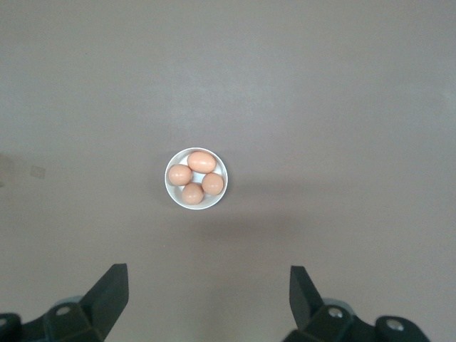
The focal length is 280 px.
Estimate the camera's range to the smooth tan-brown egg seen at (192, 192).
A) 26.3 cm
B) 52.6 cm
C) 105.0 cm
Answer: B)
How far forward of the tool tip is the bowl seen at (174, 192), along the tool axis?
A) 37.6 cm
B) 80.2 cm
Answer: A)
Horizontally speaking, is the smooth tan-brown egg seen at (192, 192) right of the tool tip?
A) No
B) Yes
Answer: A)
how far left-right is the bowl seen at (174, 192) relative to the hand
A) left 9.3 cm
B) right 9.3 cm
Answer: A)
